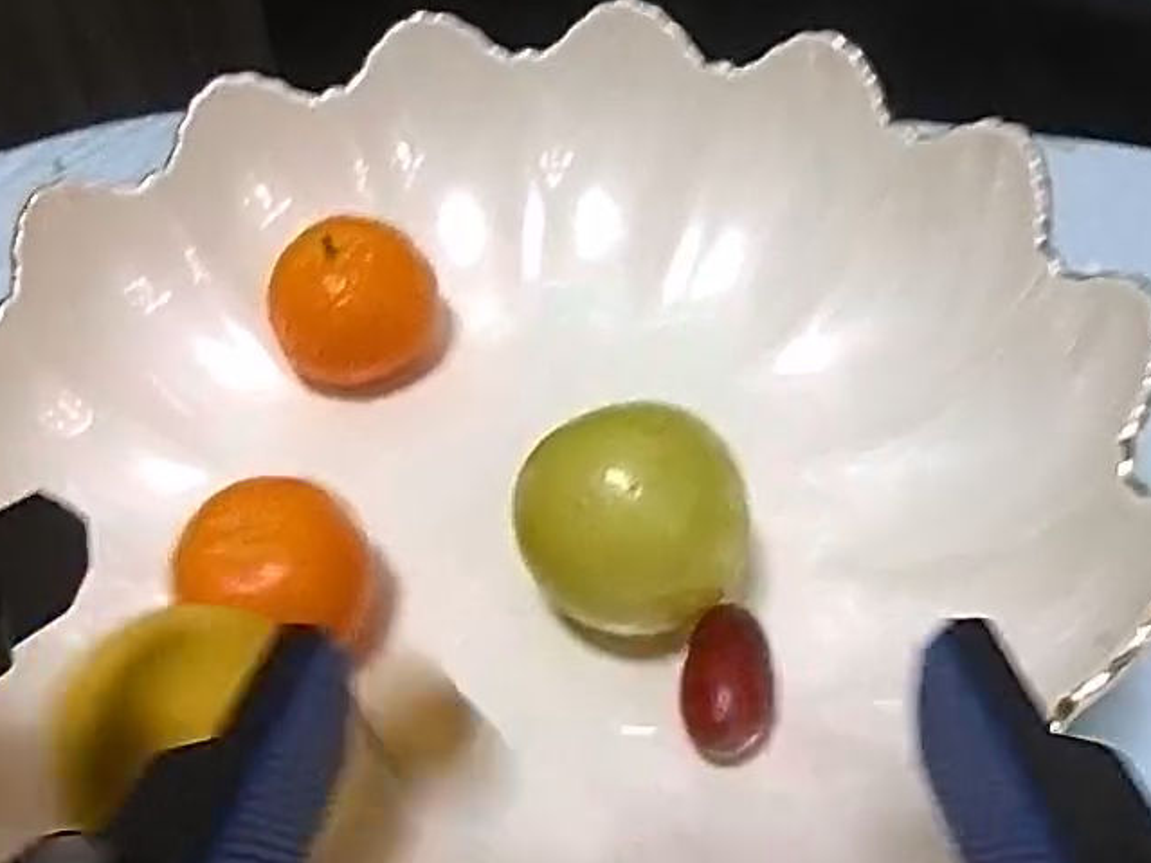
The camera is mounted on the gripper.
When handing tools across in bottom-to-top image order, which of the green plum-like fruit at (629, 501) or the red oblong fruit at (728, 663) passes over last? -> the green plum-like fruit
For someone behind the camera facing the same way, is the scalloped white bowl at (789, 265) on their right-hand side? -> yes
